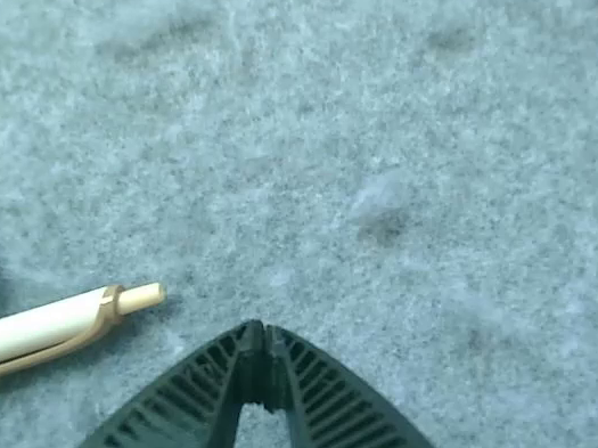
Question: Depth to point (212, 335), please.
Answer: 13.4 cm

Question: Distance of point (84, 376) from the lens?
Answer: 13.3 cm

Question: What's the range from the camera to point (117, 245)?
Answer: 13.9 cm

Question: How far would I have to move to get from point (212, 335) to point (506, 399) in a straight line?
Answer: 7.6 cm

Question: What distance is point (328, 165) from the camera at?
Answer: 14.2 cm

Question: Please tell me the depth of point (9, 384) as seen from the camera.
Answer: 13.3 cm

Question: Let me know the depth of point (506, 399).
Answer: 12.8 cm

